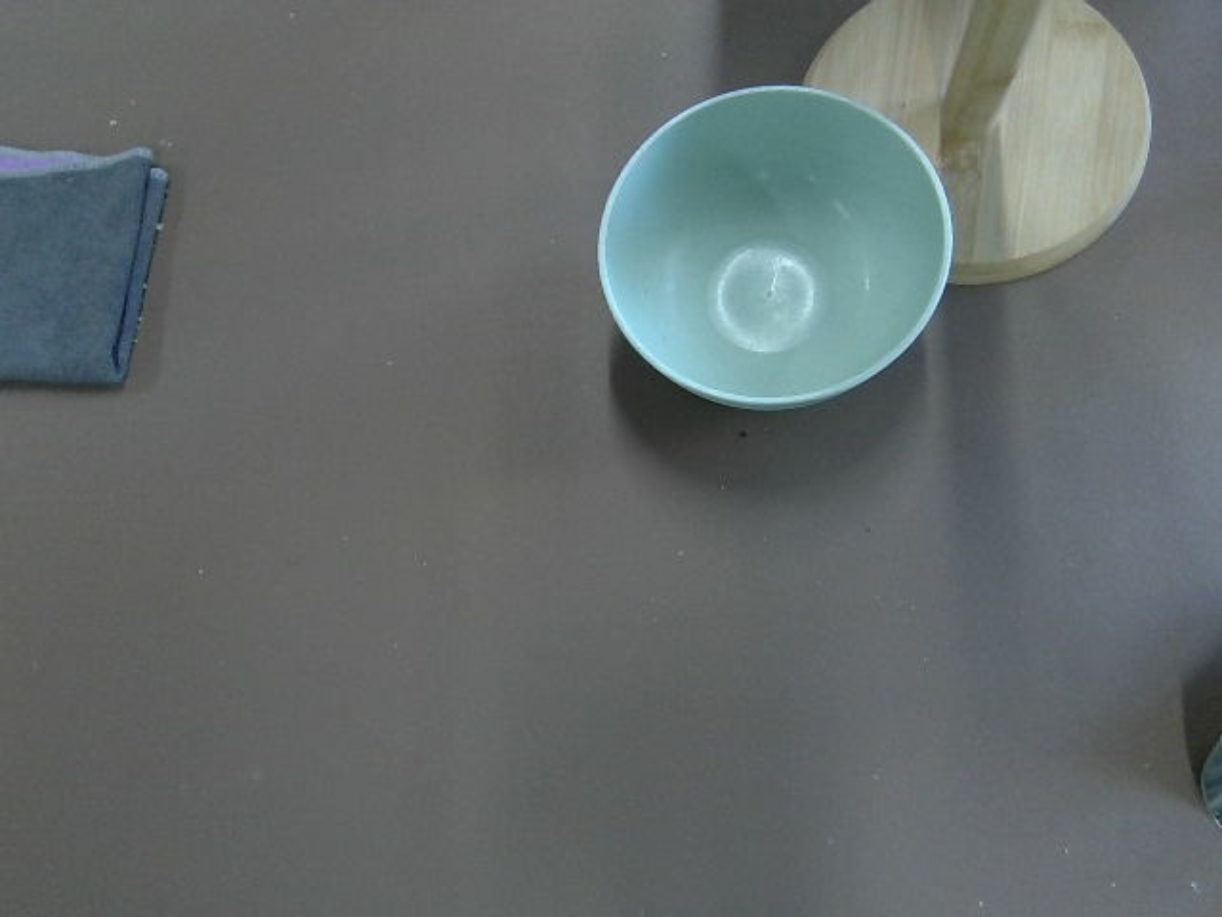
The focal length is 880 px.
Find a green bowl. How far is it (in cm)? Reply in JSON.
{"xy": [774, 237], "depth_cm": 39.0}
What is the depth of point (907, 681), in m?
0.349
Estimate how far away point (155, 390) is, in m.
0.436
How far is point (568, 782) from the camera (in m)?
0.361
